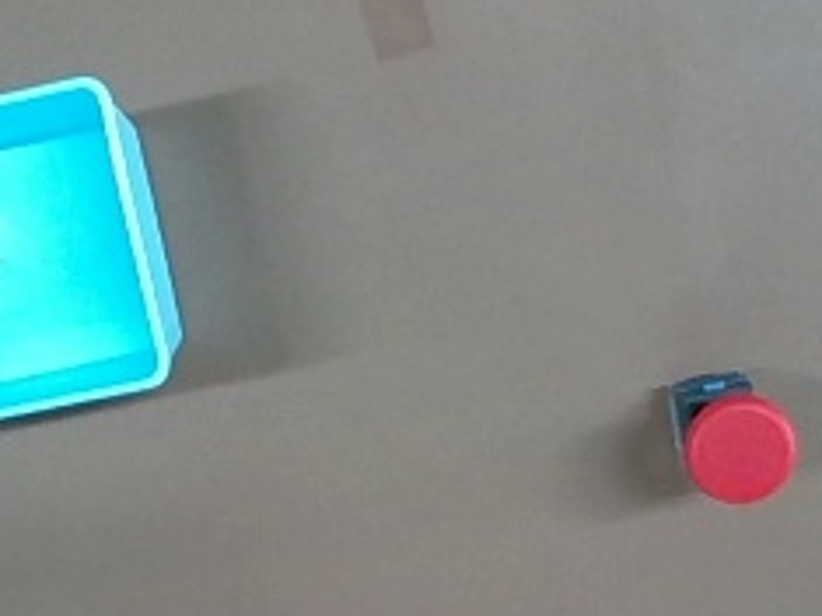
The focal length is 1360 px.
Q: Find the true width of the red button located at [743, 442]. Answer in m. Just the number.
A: 0.040
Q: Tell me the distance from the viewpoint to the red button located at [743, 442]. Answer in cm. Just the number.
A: 48.1
